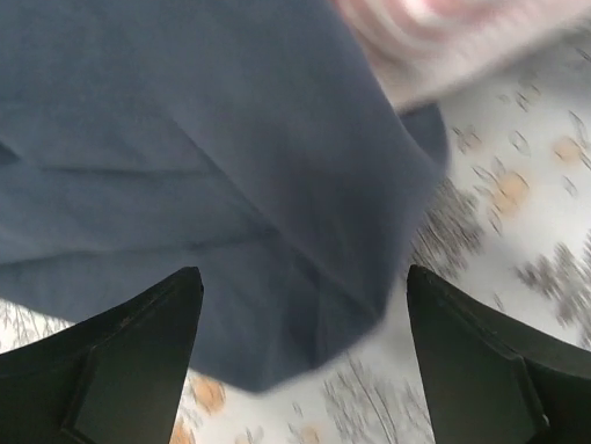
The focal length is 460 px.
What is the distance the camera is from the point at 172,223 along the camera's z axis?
0.712ft

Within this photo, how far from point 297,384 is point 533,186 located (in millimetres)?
137

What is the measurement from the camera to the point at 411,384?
196mm

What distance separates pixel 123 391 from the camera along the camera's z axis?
0.297ft

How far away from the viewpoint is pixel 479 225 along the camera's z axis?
186 mm

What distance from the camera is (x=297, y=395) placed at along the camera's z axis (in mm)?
216

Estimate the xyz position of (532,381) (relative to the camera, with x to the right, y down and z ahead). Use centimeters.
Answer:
(3.6, 2.4, 6.8)

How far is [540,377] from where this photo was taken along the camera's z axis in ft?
0.215

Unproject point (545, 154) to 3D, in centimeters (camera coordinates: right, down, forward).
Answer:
(9.9, -2.7, 17.6)

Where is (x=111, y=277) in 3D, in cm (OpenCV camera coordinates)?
(-10.1, 3.0, 25.1)

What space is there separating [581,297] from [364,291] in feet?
0.274

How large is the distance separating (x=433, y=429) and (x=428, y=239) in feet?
0.293

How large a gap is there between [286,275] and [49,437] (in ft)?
0.512

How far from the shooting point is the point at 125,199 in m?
0.207

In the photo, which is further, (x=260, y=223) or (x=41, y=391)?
(x=260, y=223)

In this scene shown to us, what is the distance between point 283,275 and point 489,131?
11.2cm

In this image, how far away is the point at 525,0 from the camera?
94 mm

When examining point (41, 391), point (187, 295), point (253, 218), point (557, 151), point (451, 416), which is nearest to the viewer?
point (41, 391)

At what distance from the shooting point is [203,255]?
23.1cm

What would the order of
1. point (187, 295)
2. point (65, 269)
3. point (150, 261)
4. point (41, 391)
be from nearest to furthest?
1. point (41, 391)
2. point (187, 295)
3. point (150, 261)
4. point (65, 269)

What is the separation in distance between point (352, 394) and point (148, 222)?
124 millimetres

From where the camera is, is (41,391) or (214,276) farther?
(214,276)

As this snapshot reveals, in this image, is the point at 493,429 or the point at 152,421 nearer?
the point at 493,429
